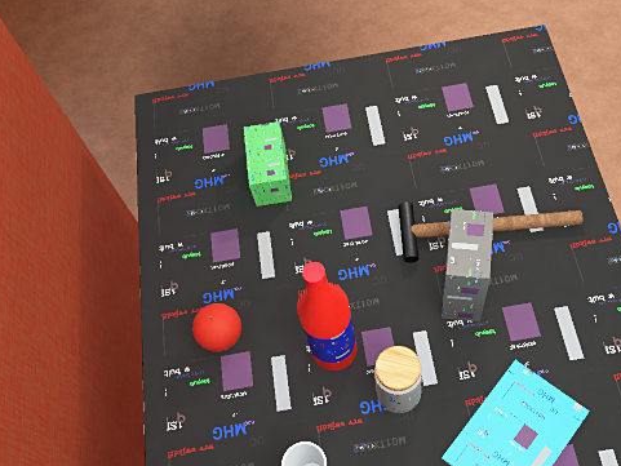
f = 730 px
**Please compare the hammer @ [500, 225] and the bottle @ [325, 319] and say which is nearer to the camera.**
the bottle

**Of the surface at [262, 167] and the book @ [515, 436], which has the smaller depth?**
the book @ [515, 436]

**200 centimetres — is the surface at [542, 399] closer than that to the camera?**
yes

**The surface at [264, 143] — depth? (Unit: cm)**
135.3 centimetres

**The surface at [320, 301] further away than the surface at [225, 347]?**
no

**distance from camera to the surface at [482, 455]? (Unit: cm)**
110.3 centimetres

